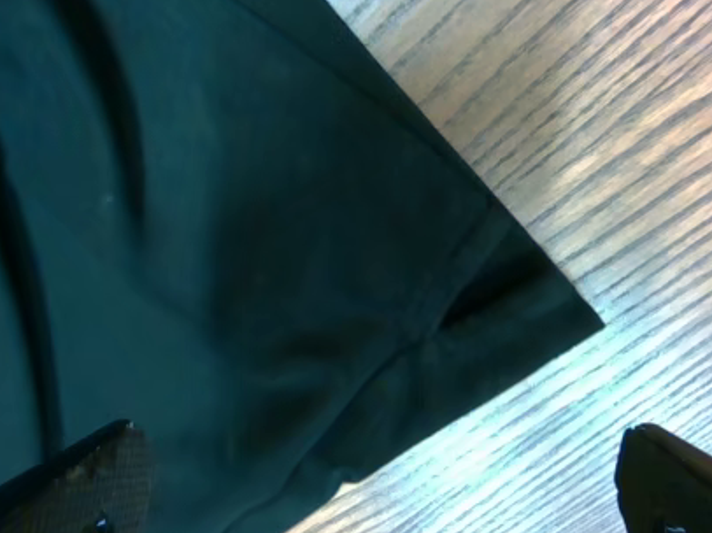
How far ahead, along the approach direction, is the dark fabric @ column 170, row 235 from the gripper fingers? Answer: 8.9 cm.
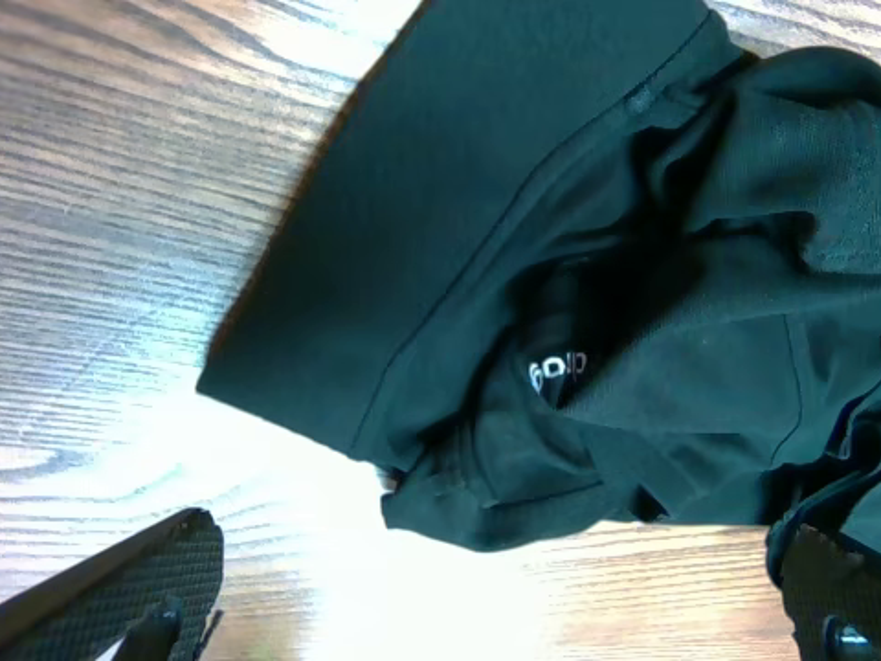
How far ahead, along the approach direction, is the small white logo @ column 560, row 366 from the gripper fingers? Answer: 8.8 cm.
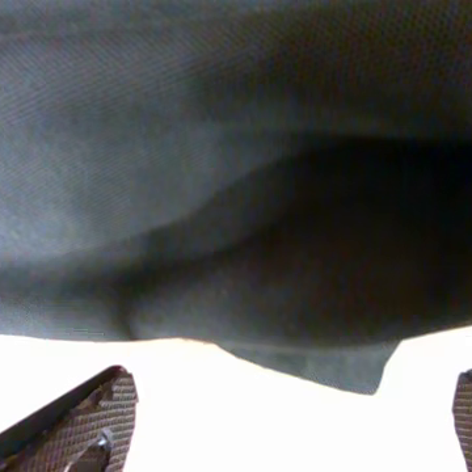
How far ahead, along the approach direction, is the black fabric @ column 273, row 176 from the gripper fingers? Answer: 2.8 cm.
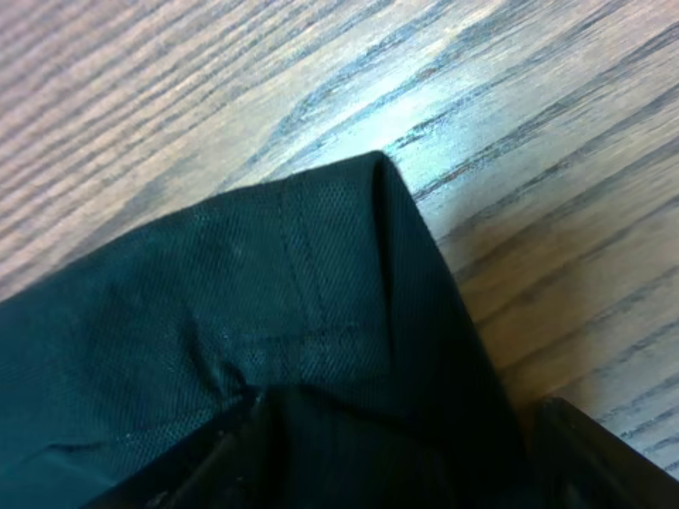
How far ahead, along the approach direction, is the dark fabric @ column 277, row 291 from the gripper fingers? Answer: 1.4 cm.
